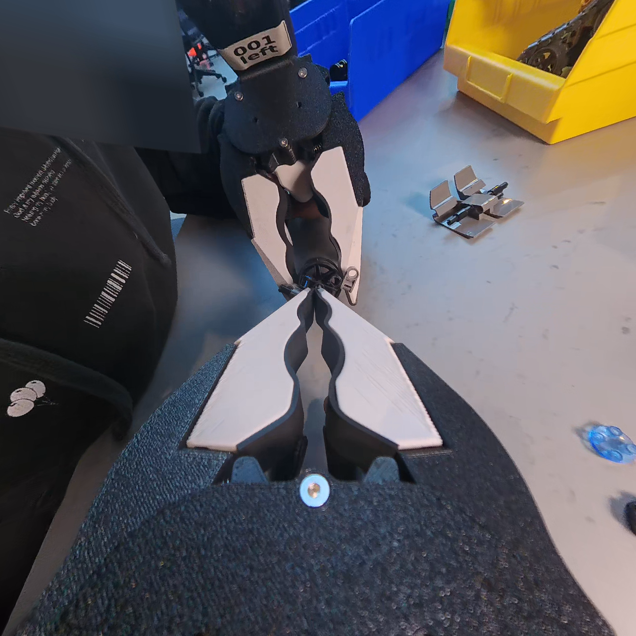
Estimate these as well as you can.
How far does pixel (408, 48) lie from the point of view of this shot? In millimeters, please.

The camera is 392 mm from pixel (408, 48).

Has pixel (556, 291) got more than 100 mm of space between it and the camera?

Yes

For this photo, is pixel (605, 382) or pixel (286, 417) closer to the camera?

Pixel (286, 417) is nearer the lens.

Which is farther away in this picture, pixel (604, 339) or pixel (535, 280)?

That's pixel (535, 280).

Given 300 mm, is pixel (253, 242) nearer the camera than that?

Yes

